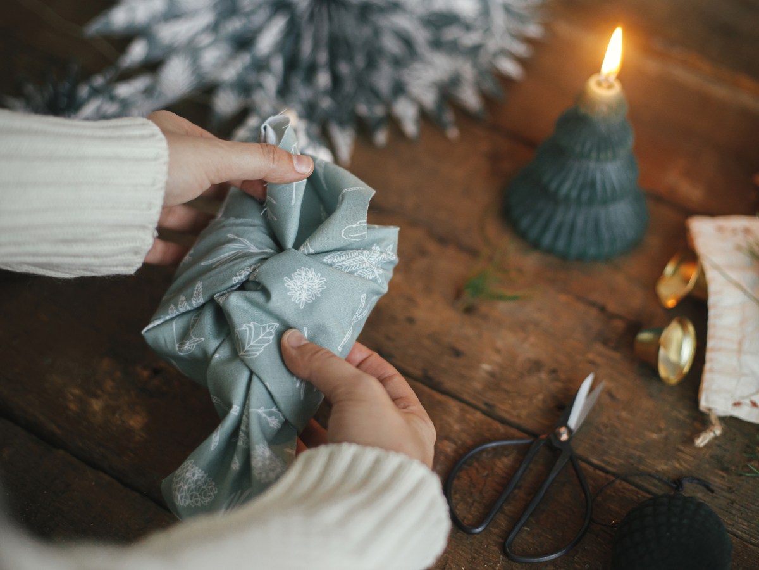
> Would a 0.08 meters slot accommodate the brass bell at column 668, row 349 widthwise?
Yes
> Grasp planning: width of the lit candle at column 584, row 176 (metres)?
Probably around 0.099 meters.
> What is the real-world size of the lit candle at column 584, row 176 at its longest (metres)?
It measures roughly 0.195 meters.
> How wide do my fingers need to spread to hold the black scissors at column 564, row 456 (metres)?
About 0.088 meters, judging by the image.
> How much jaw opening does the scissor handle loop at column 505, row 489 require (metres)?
It's about 0.042 meters across.
